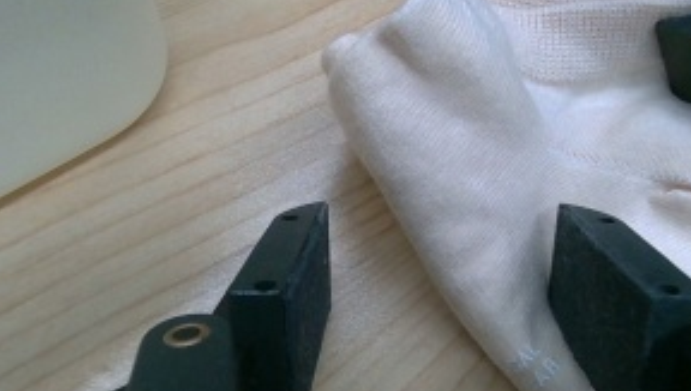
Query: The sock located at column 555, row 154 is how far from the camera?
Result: 100 millimetres
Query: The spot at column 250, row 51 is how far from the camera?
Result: 140 millimetres
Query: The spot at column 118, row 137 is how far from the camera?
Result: 123 millimetres
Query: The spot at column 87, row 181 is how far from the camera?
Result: 117 millimetres
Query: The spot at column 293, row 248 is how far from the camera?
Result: 78 millimetres
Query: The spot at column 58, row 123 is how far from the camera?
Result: 109 millimetres
